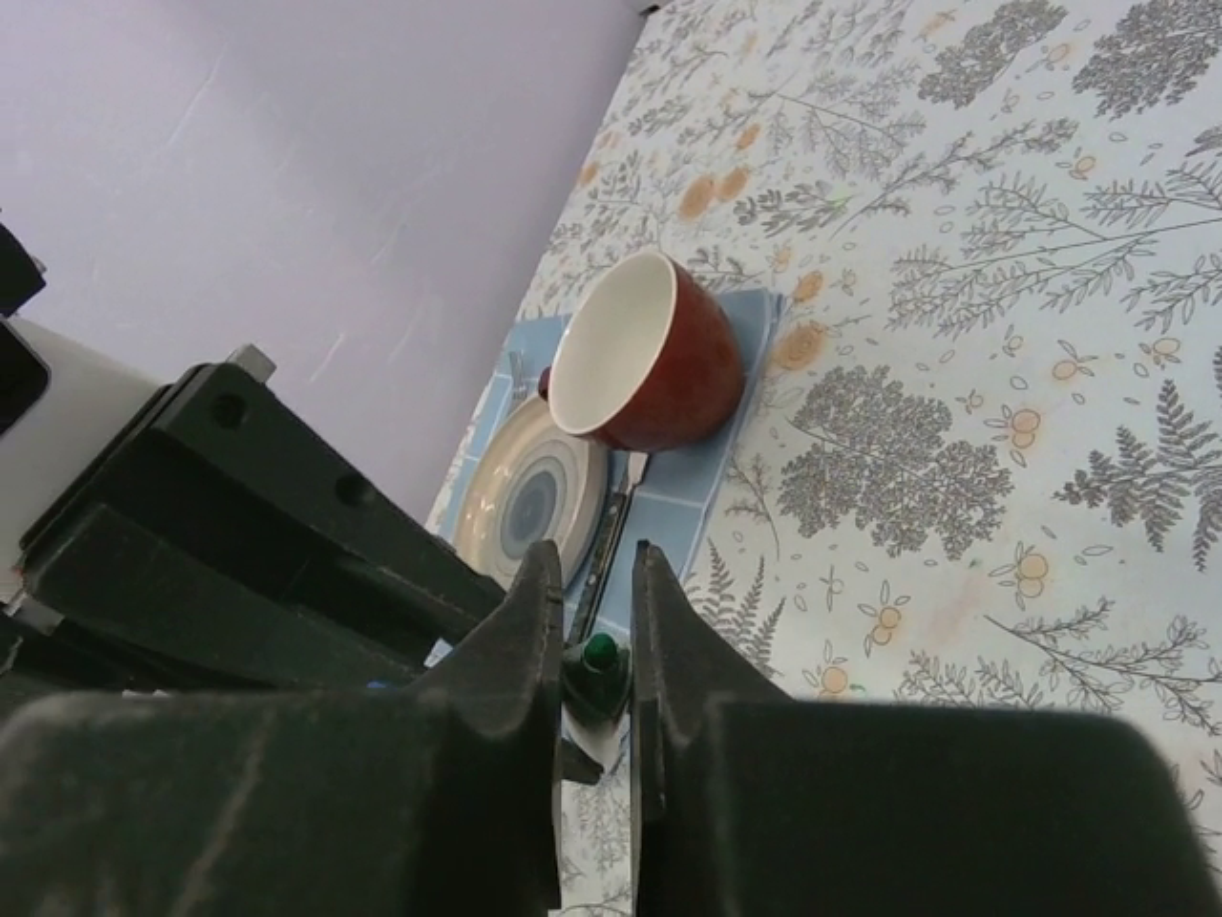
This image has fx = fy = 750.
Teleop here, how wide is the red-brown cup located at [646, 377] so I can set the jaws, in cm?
10.4 cm, roughly.
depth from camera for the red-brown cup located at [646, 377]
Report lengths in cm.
Somewhere near 37.6 cm.
